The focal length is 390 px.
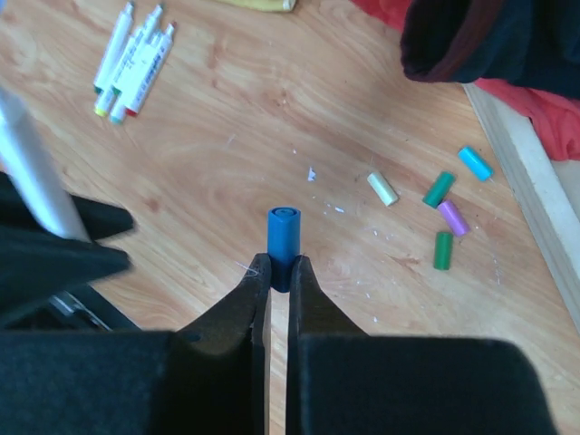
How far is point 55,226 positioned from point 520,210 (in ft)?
1.031

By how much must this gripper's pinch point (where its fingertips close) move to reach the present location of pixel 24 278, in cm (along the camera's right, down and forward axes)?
(-10.2, 0.5, 0.4)

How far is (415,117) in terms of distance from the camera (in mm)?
336

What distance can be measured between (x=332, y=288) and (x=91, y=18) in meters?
0.417

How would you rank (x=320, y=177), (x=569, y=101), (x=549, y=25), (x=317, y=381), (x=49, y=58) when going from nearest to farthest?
(x=317, y=381), (x=549, y=25), (x=569, y=101), (x=320, y=177), (x=49, y=58)

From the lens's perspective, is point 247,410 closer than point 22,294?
Yes

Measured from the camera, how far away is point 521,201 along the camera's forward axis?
0.296 m

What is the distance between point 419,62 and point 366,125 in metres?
0.186

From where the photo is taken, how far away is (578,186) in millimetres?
289

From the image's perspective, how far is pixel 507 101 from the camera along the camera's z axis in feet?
0.856

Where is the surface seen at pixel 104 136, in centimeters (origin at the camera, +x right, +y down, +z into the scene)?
(-20.8, -9.1, 44.1)

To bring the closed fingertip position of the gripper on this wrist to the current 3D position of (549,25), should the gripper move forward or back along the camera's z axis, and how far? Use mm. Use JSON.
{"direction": "forward", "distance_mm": 40}

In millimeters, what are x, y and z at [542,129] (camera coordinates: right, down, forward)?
(174, -61, 262)

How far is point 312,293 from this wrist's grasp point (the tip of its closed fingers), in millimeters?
46

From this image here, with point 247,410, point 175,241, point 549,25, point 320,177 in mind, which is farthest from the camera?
point 175,241

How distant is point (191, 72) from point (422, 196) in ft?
0.878

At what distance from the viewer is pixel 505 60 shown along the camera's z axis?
200 mm

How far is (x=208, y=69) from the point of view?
15.92 inches

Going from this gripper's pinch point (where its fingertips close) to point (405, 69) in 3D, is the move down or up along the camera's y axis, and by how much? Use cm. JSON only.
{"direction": "up", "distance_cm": 8.4}

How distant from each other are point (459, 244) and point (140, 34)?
0.388 m

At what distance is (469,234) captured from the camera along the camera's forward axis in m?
0.315

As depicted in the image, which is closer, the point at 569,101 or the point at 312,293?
the point at 312,293

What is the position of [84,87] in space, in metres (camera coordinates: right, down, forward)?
(-0.238, -0.151, 0.454)

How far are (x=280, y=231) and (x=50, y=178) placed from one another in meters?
0.080

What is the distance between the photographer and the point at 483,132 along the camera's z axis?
31.8 centimetres

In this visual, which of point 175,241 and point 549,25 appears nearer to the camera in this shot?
point 549,25

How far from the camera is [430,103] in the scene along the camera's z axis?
33.3cm
